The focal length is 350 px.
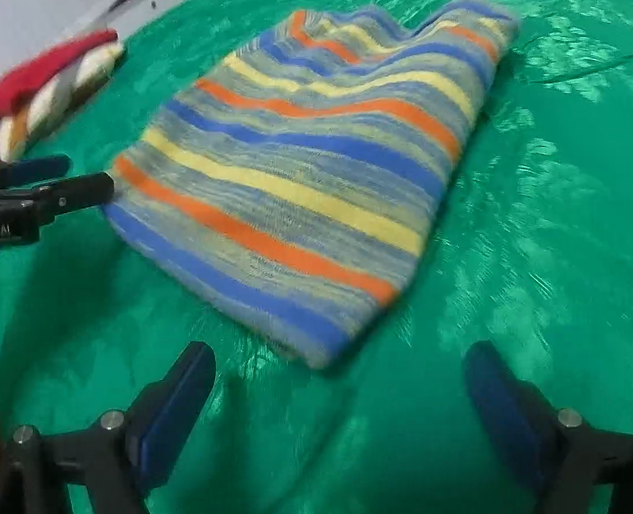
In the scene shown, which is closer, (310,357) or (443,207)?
(310,357)

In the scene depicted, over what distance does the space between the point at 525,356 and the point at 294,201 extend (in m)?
0.106

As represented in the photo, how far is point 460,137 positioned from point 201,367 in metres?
0.140

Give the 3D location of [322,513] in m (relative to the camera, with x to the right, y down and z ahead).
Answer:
(0.001, 0.084, 0.093)

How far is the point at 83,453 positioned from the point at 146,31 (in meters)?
0.856

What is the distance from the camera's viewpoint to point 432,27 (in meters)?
0.183

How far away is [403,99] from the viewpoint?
0.143m

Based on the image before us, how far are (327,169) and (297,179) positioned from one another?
1.4 centimetres

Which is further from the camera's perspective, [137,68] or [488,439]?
[137,68]

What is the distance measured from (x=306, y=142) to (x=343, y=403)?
11.0 cm

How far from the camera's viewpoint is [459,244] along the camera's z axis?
132mm

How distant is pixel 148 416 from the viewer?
0.073 m

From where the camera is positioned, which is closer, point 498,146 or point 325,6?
point 498,146

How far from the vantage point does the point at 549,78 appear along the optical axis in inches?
6.83

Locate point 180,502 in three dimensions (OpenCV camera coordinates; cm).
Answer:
(-5.5, 9.6, 10.6)

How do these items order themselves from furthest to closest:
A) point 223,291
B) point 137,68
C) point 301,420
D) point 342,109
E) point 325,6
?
point 137,68
point 325,6
point 342,109
point 223,291
point 301,420

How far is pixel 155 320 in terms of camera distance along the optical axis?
0.159 metres

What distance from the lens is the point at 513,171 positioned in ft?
0.468

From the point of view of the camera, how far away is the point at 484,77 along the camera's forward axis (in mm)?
153

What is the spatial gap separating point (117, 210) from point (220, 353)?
115mm

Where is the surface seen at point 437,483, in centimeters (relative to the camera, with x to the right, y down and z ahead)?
(3.7, 7.1, 8.9)

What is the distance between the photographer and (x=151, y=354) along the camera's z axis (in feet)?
0.489

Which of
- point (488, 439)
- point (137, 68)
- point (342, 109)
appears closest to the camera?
point (488, 439)
